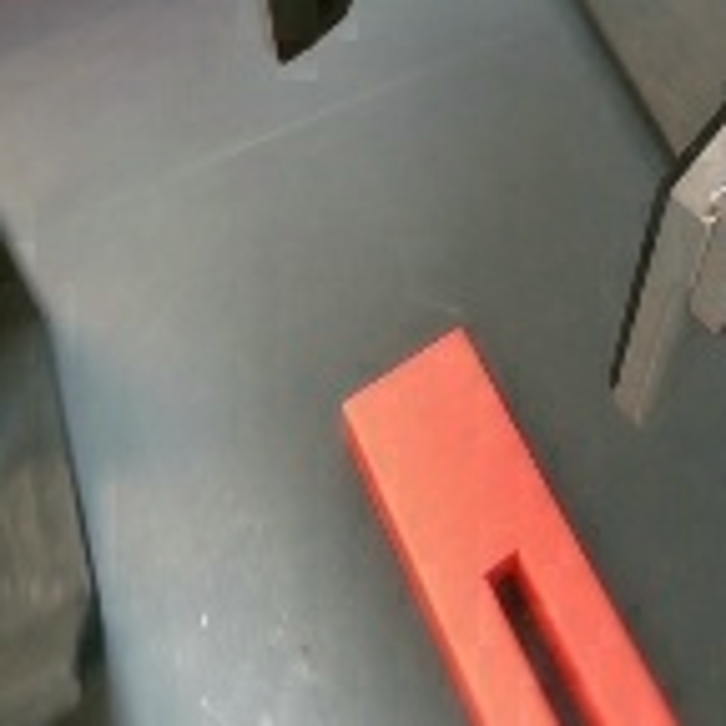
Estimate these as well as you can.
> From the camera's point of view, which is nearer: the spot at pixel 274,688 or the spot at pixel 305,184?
the spot at pixel 274,688
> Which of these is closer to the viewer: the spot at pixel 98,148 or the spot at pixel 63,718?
the spot at pixel 63,718
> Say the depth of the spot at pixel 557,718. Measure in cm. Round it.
20cm
